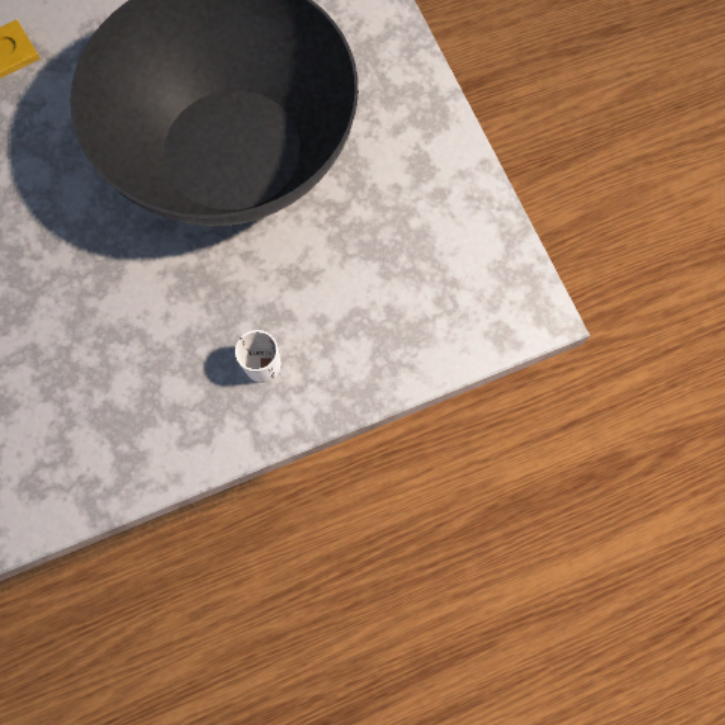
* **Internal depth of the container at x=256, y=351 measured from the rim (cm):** 4.2 centimeters
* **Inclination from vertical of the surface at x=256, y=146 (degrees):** 90°
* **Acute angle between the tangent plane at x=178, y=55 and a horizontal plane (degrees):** 55°
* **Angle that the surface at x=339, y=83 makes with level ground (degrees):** 65°
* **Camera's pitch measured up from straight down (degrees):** 17°
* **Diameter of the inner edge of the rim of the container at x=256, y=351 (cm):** 3.3 centimeters
